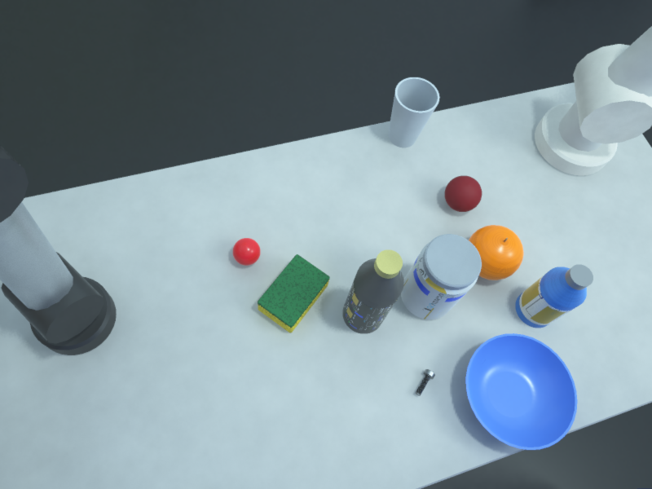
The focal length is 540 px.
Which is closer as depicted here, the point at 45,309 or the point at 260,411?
the point at 45,309

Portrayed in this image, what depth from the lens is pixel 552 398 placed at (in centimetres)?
72.9

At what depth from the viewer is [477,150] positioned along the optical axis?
0.915 metres

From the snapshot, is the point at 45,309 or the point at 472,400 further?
the point at 472,400

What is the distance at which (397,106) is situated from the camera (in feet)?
2.690

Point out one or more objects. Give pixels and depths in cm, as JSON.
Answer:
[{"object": "bottle", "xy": [373, 292], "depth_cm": 63.1}, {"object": "cup", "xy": [407, 118], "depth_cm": 82.4}, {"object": "sponge", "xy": [293, 293], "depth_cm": 73.9}]

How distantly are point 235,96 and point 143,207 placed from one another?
1308mm

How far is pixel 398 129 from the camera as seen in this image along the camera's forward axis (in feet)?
2.821

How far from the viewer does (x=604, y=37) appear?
2.346 meters

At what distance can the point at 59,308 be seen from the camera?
60.3cm

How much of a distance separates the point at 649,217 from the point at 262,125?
1.384 meters

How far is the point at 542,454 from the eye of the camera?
1.570 metres

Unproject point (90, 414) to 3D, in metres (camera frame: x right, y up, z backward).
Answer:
(-0.297, -0.214, -0.679)

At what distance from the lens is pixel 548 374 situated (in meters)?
0.739

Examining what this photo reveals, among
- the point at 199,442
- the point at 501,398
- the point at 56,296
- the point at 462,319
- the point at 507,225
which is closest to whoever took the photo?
the point at 56,296

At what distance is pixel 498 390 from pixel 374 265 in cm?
28.3

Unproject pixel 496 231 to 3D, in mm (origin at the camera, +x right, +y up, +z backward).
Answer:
(243, 18, -766)

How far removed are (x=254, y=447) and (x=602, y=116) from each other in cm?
67.5
